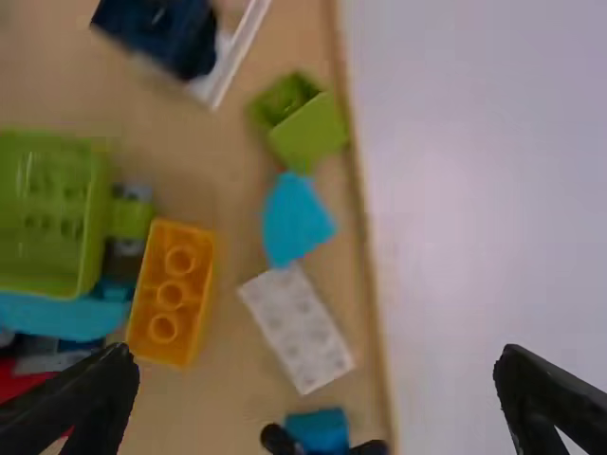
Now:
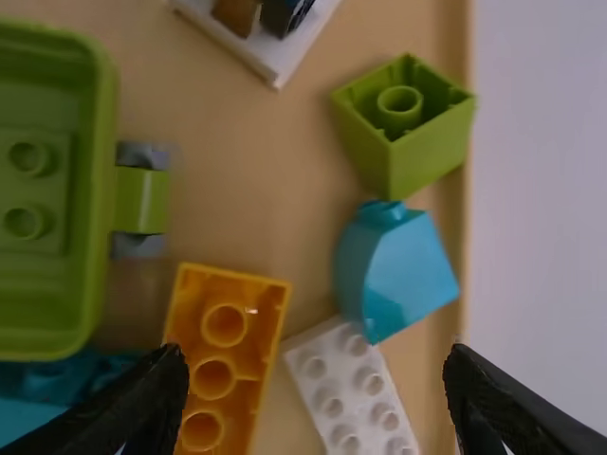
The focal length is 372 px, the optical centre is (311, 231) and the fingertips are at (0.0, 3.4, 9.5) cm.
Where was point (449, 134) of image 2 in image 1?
[317, 119]
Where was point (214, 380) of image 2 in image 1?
[172, 297]
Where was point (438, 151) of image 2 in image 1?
[315, 132]
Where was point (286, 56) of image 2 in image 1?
[211, 90]
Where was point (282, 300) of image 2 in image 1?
[214, 241]
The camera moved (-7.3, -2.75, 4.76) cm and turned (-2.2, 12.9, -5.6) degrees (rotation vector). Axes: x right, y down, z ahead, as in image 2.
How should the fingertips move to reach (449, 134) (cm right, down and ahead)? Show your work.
Same point in image 1: (317, 119)
Lens distortion: small
Corrected for the turn = (317, 119) rotated by (2.2, -12.9, 5.6) degrees = (244, 98)
Disparity in x = 244 - 449 = -205 px
Pixels from centre = 244 - 311 = -67 px
Depth = (focal length × move right - pixels from centre × move ahead) / disparity = (372 × (-7.3) - (-67) × 4.76) / (-205) = (-2715.6 - (-318.92)) / (-205) = -2396.68 / (-205) = 11.7 cm
Right of the camera = (x - centre x) × depth / focal length = (449 - 311) × 11.7 / 372 = 4.3 cm
Down from the camera = (y - centre y) × depth / focal length = (134 - 231) × 11.7 / 372 = -3.1 cm
Offset = (right, down, depth) - fingertips = (4.3, -3.1, 11.7) - (0.0, 3.4, 9.5) = (4.3, -6.5, 2.2) cm
Between the fingers? no
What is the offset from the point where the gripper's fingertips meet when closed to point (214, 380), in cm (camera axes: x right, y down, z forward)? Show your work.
Same point in image 1: (172, 297)
Lens distortion: small
Corrected for the turn = (172, 297) rotated by (2.2, -12.9, 5.6) degrees = (61, 270)
Disparity in x = 61 - 214 = -153 px
Pixels from centre = 61 - 311 = -250 px
Depth = (focal length × move right - pixels from centre × move ahead) / disparity = (372 × (-7.3) - (-250) × 4.76) / (-153) = (-2715.6 - (-1190)) / (-153) = -1525.6 / (-153) = 10.0 cm
Right of the camera = (x - centre x) × depth / focal length = (214 - 311) × 10.0 / 372 = -2.6 cm
Down from the camera = (y - centre y) × depth / focal length = (380 - 231) × 10.0 / 372 = 4.0 cm
Offset = (right, down, depth) - fingertips = (-2.6, 4.0, 10.0) - (0.0, 3.4, 9.5) = (-2.6, 0.6, 0.5) cm
Between the fingers? maybe
